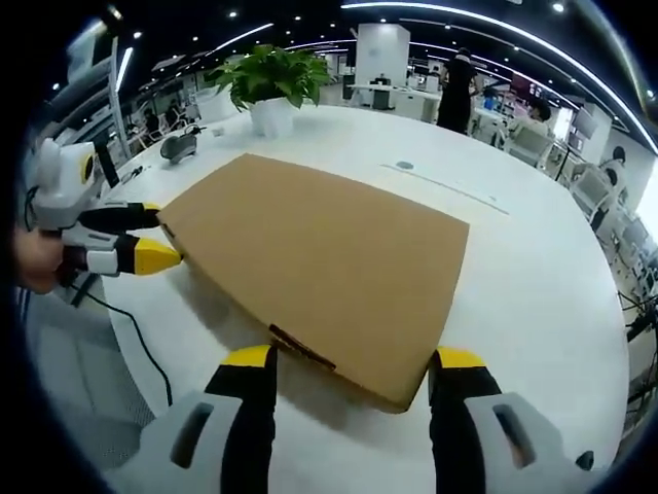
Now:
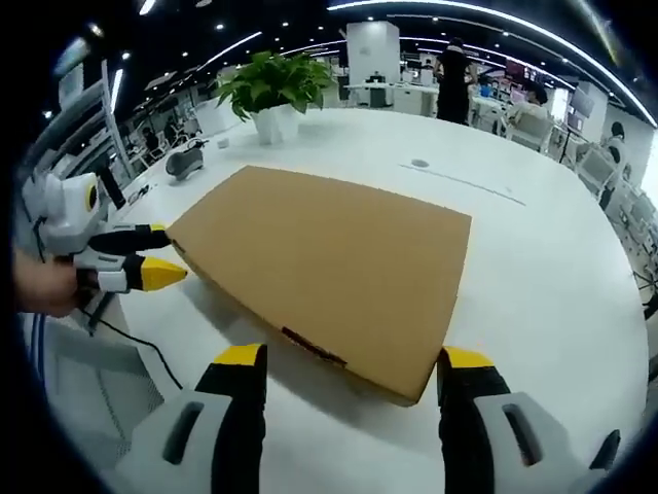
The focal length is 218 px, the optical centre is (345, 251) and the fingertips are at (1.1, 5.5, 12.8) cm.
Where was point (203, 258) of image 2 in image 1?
[193, 246]
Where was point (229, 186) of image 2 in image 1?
[227, 172]
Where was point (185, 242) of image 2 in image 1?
[176, 227]
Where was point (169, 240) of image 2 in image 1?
[159, 223]
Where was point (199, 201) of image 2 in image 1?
[196, 184]
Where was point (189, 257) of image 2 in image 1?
[179, 243]
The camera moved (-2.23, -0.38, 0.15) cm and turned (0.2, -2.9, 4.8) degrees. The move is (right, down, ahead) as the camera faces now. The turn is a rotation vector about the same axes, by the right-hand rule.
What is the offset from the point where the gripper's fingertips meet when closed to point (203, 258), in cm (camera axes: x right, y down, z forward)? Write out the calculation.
Same point in image 1: (193, 246)
Lens distortion: too large to triangulate
Depth ≈ 15.0 cm
Right of the camera ≈ -11.7 cm
Down from the camera ≈ 0.6 cm
Offset = (right, down, depth) − fingertips = (-11.7, 0.6, 15.0) − (1.1, 5.5, 12.8) = (-12.8, -4.9, 2.2) cm
Between the fingers? no
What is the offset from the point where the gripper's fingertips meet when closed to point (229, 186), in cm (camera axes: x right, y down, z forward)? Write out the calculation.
Same point in image 1: (227, 172)
Lens distortion: too large to triangulate
Depth ≈ 22.1 cm
Right of the camera ≈ -13.6 cm
Down from the camera ≈ -7.6 cm
Offset = (right, down, depth) − fingertips = (-13.6, -7.6, 22.1) − (1.1, 5.5, 12.8) = (-14.7, -13.1, 9.3) cm
Between the fingers? no
